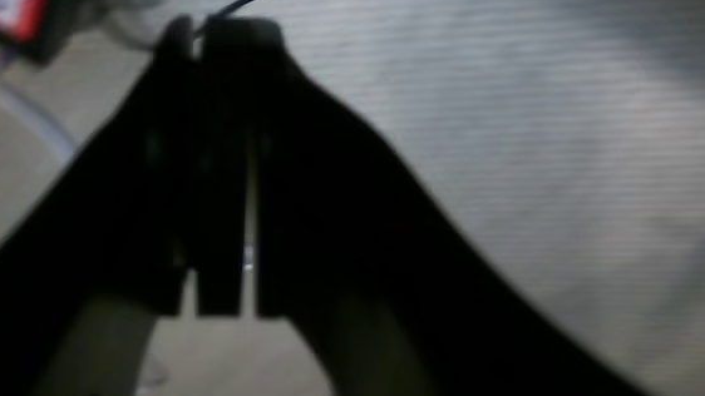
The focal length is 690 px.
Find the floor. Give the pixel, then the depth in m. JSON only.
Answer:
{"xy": [560, 49], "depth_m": 0.558}

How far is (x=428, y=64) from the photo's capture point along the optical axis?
1.870ft

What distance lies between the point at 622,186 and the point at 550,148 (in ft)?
0.239

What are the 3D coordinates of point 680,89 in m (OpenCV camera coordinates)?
(0.249, -0.086, 0.576)

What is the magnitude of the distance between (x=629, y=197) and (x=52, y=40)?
1.650ft

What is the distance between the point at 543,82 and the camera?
57.6 cm

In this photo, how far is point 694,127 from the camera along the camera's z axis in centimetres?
59.6

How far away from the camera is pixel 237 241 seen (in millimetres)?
91

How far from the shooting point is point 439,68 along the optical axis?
57.3 centimetres

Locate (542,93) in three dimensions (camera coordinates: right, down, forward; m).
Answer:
(0.149, -0.086, 0.582)

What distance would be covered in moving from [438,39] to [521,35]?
62 mm

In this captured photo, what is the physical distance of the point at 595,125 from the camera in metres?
0.598

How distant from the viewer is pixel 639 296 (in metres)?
0.710

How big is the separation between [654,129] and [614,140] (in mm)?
30

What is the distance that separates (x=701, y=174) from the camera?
62.3 cm
